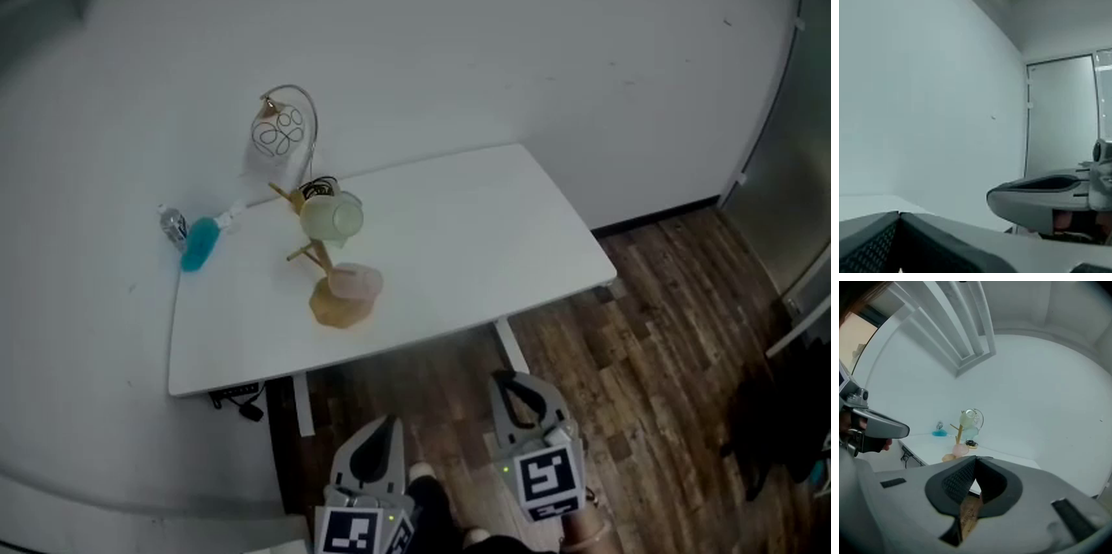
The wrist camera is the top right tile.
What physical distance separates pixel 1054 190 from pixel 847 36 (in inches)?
39.32

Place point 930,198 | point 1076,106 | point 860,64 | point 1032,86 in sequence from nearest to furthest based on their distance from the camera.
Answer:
point 860,64 < point 930,198 < point 1076,106 < point 1032,86

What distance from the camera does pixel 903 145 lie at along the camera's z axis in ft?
3.465

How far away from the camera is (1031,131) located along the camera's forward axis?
2.790m

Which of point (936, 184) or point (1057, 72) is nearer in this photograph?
point (936, 184)

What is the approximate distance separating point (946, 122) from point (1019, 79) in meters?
1.652

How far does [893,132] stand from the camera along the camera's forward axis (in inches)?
39.24

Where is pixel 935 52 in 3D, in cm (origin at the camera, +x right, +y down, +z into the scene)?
(-25.1, -58.0, 125.9)

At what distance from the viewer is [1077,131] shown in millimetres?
2498

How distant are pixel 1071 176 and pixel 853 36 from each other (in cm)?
101.0

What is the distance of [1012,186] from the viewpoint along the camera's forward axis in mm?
222

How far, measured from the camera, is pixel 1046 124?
2703mm

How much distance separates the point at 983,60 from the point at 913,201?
1.392 m

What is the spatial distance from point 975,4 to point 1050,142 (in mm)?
1882

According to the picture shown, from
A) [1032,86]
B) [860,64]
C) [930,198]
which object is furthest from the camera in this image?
[1032,86]

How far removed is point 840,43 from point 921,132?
0.692m

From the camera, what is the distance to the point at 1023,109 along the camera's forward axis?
9.058ft

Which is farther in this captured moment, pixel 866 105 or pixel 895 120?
pixel 895 120

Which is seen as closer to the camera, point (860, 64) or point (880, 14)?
point (860, 64)

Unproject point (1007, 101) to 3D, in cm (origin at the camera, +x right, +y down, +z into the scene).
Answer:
(37.5, -39.0, 229.8)

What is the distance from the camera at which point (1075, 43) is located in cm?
253.0

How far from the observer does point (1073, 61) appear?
257.1 centimetres

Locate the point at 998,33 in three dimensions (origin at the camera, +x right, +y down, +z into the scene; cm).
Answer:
(32.9, -118.5, 218.4)
